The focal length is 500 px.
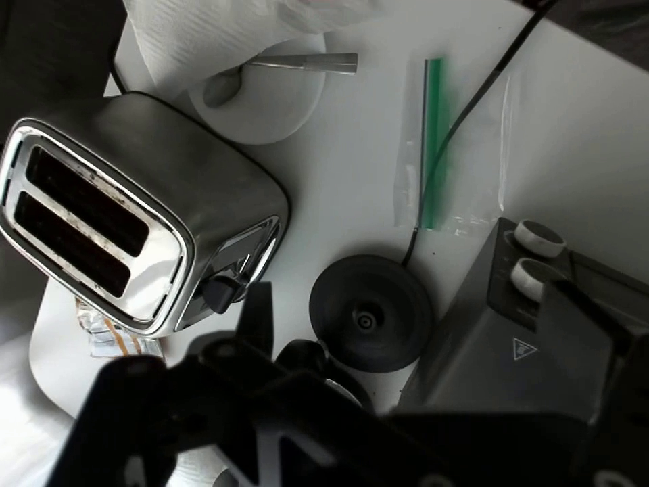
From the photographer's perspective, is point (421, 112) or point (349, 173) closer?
point (421, 112)

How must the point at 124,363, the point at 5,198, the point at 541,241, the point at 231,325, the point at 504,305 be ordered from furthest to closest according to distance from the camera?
1. the point at 231,325
2. the point at 5,198
3. the point at 541,241
4. the point at 504,305
5. the point at 124,363

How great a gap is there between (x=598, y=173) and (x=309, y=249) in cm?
30.0

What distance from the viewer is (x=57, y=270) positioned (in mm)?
470

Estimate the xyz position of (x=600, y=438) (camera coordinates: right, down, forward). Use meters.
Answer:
(0.044, 0.031, 0.079)

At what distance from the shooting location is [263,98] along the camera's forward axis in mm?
537

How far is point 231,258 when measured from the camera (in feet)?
1.60

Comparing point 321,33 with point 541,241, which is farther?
point 321,33

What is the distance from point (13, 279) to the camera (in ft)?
2.90

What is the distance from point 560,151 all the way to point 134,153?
0.39 m

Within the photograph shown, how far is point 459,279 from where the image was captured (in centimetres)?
53.2

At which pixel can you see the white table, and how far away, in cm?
(349, 182), 53.8 cm

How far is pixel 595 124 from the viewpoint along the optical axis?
0.46 meters

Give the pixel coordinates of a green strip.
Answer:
[435,102]

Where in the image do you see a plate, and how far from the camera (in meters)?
[274, 122], 0.540 meters

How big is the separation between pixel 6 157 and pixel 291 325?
0.35m

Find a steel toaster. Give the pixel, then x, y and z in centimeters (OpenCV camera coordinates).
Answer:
[146, 189], at (-15.1, -4.5, 41.6)

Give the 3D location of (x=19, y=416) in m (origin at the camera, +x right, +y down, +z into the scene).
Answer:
(-0.481, 0.274, 0.768)

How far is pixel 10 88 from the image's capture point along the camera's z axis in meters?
1.56

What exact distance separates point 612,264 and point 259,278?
369 mm

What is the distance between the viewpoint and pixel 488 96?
475mm
